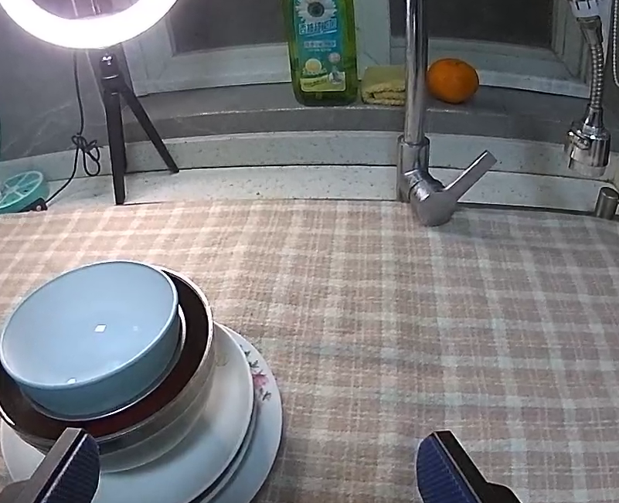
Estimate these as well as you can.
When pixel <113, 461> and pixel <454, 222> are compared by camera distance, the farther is pixel <454, 222>.
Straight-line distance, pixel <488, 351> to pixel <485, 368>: 1.8 centimetres.
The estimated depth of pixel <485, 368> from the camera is 35.4 centimetres.
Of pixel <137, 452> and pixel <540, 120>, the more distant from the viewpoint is pixel <540, 120>.
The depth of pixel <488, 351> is 36.6 centimetres.
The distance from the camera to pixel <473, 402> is 32.8 centimetres.
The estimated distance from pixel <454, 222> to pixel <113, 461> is 40.5 centimetres.
